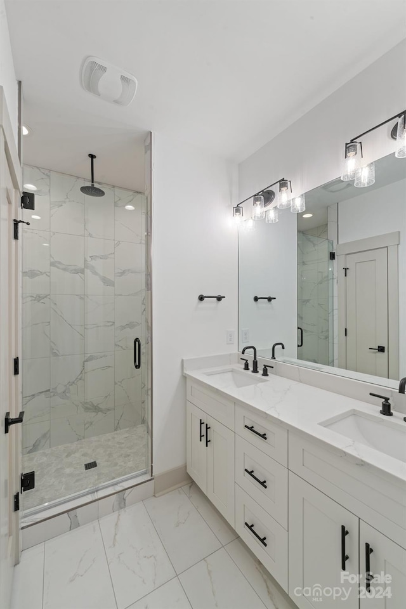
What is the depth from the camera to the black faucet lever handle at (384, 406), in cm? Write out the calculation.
Edge pixels: (370, 392), (392, 415)
Real span across the view ~ 14.7 cm
Span in the image = sqrt((392 - 370)**2 + (415 - 392)**2) = 32 px
Focal length ~ 260 px
Depth = focal length * real span / span in the image = 260 * 14.7 / 32 = 119.4 cm
